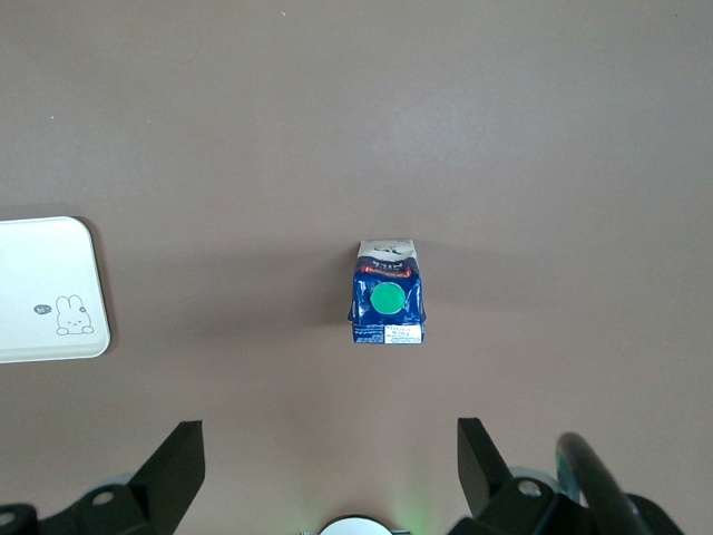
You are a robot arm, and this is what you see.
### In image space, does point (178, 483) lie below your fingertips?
Yes.

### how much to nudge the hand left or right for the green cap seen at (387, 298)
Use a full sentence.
Seen from the wrist camera, the green cap seen at (387, 298) is offset from the fingertips by 4.2 cm to the right.

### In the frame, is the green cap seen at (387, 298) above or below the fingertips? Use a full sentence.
The green cap seen at (387, 298) appears above the fingertips in the frame.

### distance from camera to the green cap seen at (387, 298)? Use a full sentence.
The green cap seen at (387, 298) appears at a camera distance of 43.6 cm.

